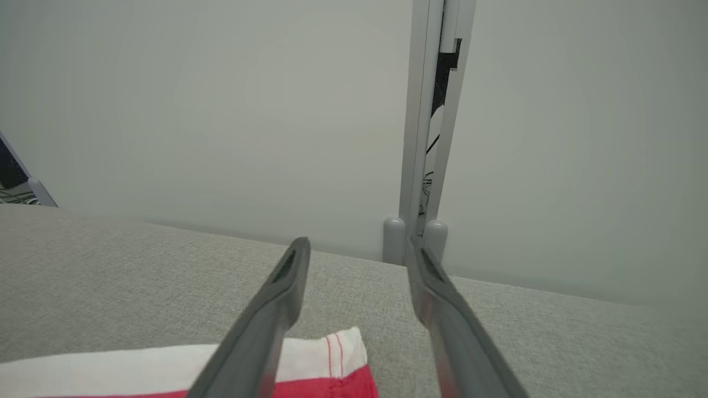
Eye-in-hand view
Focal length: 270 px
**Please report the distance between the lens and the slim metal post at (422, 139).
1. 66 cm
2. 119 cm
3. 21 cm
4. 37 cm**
4.

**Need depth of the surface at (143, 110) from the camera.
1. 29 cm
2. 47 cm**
2.

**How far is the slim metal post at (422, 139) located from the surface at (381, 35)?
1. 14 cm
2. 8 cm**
1.

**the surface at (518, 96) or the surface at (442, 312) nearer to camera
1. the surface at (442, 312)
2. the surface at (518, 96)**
1.

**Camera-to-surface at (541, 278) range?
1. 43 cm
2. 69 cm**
1.

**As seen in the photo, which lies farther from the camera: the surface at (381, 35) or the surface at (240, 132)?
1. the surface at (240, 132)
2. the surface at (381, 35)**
1.

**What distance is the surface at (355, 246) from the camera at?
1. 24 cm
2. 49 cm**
2.

